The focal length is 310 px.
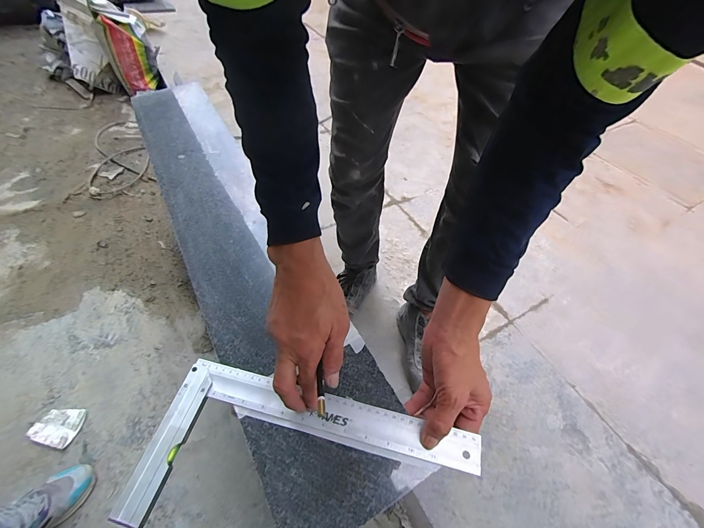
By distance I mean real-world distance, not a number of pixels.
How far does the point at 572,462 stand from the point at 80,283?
1.651m

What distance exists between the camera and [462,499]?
2.263 feet

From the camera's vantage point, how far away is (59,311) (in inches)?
42.97

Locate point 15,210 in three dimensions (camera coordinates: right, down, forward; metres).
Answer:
(-1.495, -0.236, 1.386)

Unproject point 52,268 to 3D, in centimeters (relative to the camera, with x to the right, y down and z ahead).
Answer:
(-116.0, 1.8, 120.8)

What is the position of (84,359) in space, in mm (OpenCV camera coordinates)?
(-845, 301, 987)

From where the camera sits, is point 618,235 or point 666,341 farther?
point 618,235

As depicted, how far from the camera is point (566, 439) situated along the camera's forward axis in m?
0.783

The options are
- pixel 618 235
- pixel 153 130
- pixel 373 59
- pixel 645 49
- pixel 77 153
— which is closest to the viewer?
pixel 645 49

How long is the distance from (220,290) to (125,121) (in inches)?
76.86

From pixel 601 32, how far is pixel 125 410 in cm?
122.1

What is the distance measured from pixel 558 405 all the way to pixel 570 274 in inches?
19.66

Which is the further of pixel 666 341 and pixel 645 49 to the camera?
pixel 666 341

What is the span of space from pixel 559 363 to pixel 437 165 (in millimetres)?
1005

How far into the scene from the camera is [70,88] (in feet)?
6.681

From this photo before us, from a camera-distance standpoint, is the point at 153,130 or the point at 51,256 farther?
the point at 51,256

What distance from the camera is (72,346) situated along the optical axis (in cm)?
100.8

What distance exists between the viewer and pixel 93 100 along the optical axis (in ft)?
6.479

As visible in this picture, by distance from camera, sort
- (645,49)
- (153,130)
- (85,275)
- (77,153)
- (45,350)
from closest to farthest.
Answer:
(645,49) < (153,130) < (45,350) < (85,275) < (77,153)

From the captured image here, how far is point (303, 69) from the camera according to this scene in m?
0.325

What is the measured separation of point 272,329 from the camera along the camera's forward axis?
32.8 cm

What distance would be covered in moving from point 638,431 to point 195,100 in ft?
4.691

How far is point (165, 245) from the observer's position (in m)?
1.271
